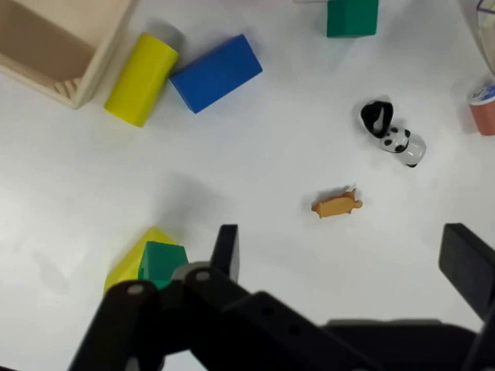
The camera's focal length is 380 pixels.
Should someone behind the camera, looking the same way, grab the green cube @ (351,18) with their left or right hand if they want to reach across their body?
Left
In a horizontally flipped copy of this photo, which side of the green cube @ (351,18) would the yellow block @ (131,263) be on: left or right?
Right
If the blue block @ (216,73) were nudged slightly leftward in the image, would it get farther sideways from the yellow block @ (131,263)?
No
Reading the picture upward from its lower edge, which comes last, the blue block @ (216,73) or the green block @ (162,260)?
The blue block
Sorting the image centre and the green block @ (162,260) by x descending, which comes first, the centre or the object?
The centre
